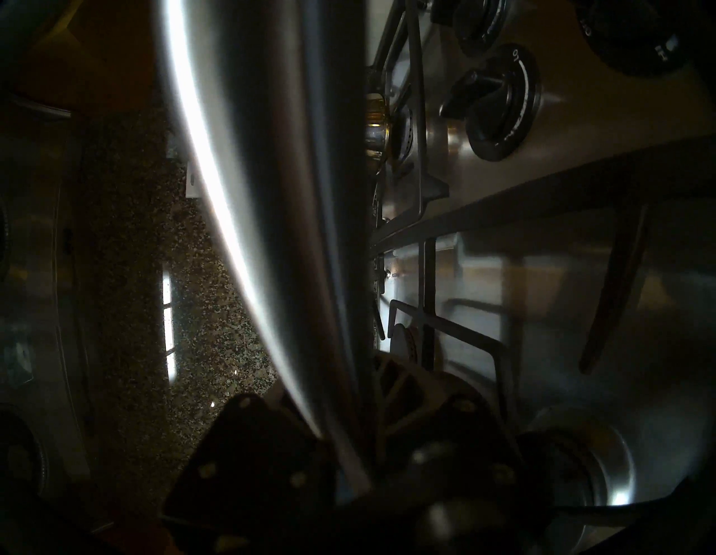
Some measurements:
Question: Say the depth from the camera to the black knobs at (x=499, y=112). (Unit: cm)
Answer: 13.4 cm

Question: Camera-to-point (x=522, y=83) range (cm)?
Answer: 11.8 cm

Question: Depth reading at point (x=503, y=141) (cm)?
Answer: 13.9 cm

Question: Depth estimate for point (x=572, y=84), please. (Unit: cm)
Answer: 9.0 cm

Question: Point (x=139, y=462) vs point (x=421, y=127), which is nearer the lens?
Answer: Point (x=421, y=127)

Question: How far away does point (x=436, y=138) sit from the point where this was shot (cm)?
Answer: 22.1 cm

